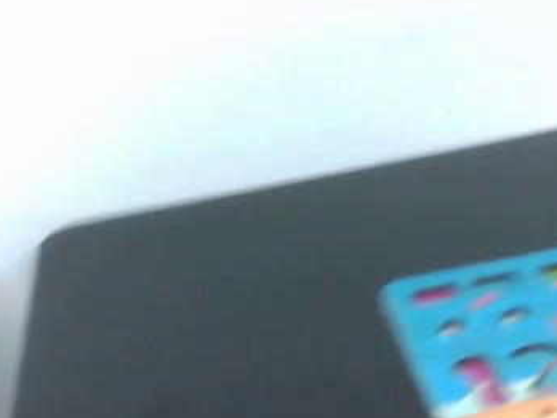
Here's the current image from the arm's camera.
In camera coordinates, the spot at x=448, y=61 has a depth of 28 in.
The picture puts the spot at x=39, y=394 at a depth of 21 in.
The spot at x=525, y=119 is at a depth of 29 in.
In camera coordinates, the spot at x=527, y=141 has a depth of 29 in.
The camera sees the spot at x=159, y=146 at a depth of 28 in.
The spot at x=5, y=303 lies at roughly 29 in from the camera.
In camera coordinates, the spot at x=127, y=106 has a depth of 27 in.
